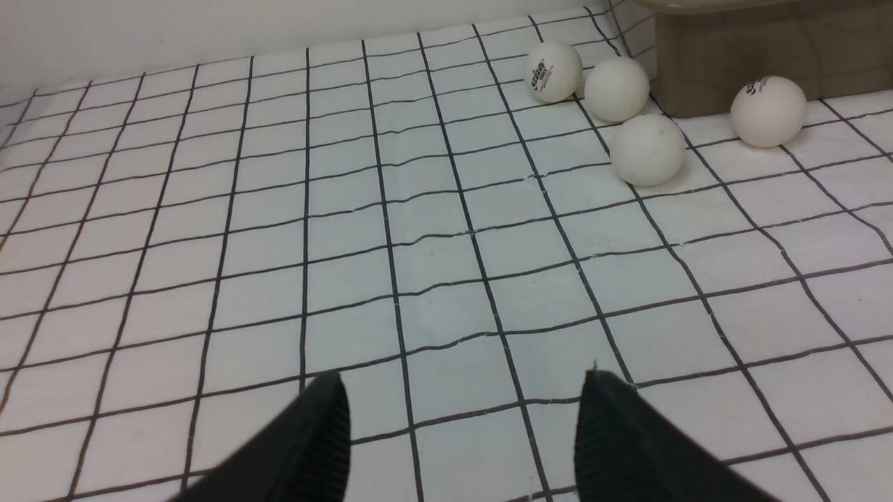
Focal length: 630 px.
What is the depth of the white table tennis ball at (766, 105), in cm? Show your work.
True span ~ 3.9 cm
Endpoints: (757, 80), (781, 143)
Span in pixels = sqrt((781 - 757)**2 + (143 - 80)**2) = 67 px
Distance from the camera = focal length * true span / span in pixels = 630 * 3.9 / 67 = 36.7 cm
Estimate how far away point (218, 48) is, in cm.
54.9
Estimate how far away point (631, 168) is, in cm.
35.0
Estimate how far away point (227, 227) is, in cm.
38.1
